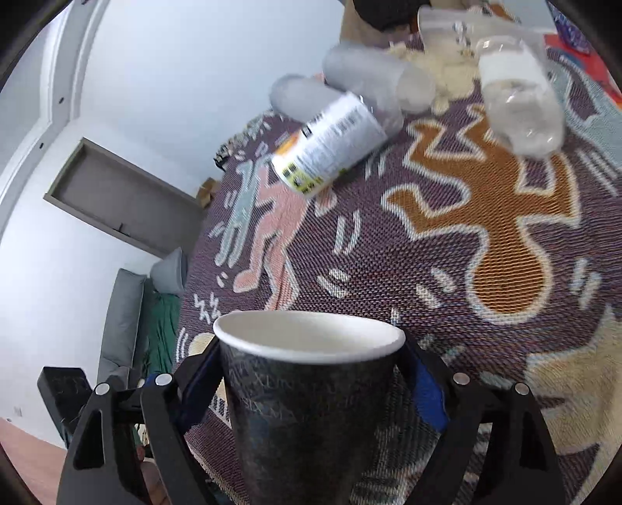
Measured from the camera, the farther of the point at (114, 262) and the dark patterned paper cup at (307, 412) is the point at (114, 262).
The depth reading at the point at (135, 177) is 197.8 cm.
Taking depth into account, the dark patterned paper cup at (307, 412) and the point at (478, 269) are 12.4 cm apart.
